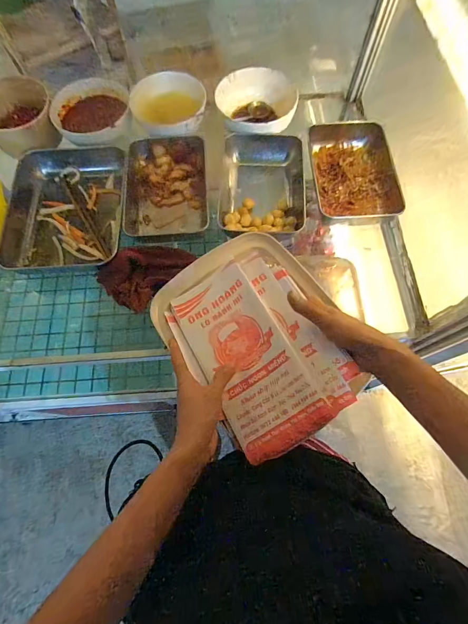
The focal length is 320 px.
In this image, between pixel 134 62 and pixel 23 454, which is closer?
pixel 23 454

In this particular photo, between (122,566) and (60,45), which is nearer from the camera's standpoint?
(122,566)

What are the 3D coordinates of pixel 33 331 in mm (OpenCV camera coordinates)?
(-527, 51, 848)

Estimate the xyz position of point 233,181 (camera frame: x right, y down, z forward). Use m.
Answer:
(-0.001, -0.246, 0.608)

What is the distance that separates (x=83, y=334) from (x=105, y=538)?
62.0 centimetres

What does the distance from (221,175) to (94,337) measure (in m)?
0.527

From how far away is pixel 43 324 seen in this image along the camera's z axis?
854 millimetres

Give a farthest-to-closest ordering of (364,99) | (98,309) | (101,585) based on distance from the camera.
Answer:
1. (98,309)
2. (364,99)
3. (101,585)

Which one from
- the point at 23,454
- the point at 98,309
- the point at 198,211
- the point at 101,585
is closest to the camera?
the point at 101,585

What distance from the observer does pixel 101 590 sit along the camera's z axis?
285mm

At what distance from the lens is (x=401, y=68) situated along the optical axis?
60.6 cm

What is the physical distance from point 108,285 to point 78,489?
1094mm

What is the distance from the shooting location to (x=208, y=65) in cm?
206.2

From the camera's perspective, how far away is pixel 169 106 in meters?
0.622

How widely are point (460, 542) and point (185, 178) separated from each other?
1.435 meters

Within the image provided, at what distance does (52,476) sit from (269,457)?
46.42 inches

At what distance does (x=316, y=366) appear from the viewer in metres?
0.399

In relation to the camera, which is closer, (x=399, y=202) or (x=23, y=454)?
(x=399, y=202)

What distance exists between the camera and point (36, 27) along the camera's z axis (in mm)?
1360

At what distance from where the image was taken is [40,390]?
812 mm

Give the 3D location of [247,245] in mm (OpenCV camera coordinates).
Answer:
(22, -105, 508)

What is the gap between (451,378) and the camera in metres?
1.278

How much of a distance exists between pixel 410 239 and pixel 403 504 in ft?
3.249
